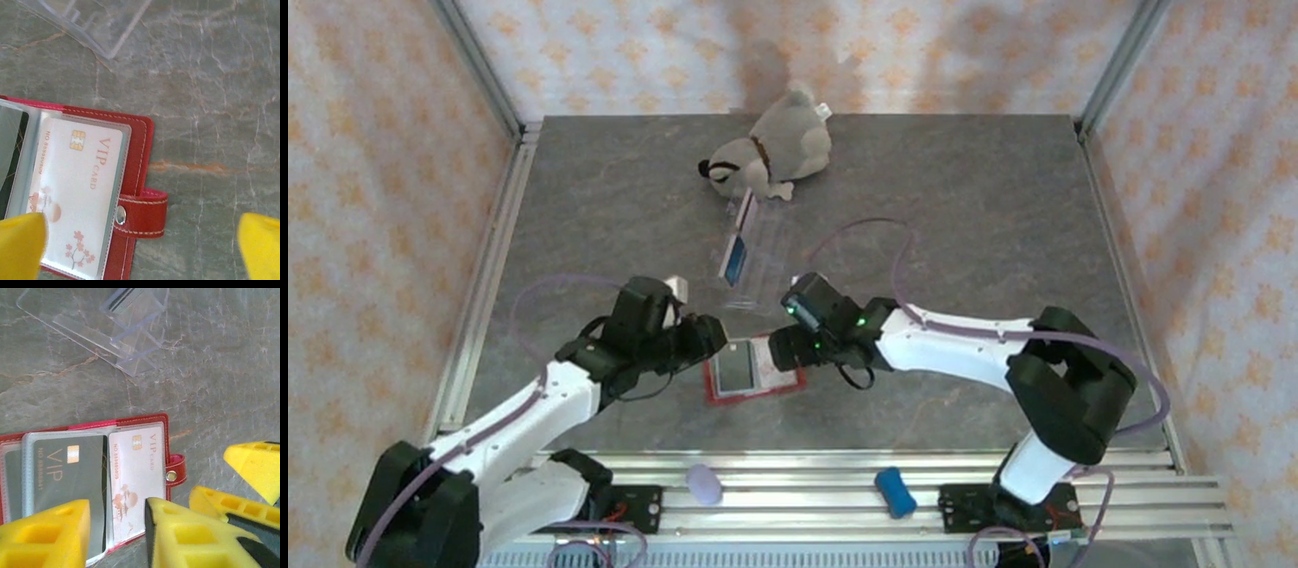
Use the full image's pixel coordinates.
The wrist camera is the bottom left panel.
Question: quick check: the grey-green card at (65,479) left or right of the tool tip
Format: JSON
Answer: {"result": "left"}

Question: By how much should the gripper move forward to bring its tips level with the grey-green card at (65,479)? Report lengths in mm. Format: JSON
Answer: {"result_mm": 53}

